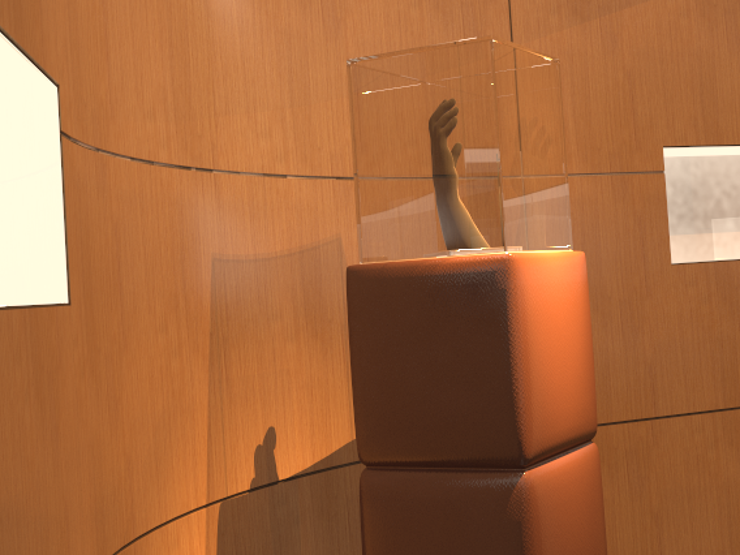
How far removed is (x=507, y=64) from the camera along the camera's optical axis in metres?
2.68

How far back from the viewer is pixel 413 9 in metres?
3.60

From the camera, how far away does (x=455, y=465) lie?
8.80 ft

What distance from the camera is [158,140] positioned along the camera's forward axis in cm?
280

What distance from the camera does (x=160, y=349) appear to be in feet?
9.02

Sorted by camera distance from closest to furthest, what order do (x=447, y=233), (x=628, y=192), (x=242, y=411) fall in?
(x=447, y=233)
(x=242, y=411)
(x=628, y=192)

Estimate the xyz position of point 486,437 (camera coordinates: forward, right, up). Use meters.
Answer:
(2.61, 0.26, -0.36)

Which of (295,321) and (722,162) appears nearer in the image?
(295,321)

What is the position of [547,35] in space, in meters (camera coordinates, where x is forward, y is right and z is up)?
(3.77, 0.59, 0.80)

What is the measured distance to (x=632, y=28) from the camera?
386 centimetres

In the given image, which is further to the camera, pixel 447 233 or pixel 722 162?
pixel 722 162

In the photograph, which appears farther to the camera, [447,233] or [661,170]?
[661,170]

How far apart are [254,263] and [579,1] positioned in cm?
150

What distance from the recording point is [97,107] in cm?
249

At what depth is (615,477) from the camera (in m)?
3.80

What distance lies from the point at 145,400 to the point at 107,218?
0.43m

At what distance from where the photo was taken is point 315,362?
10.9 feet

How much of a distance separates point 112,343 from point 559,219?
3.68 ft

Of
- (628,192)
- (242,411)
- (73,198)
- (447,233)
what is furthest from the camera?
(628,192)

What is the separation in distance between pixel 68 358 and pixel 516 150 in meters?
1.13

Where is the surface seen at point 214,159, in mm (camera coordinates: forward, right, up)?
(3023, -398, 305)

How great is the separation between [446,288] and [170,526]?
2.76 feet

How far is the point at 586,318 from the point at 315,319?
82cm
